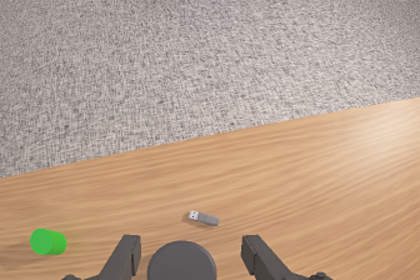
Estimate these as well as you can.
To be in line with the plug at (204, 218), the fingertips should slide 3.1 cm to the right.
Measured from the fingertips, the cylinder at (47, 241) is 25.6 cm away.
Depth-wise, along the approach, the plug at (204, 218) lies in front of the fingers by 21.3 cm.
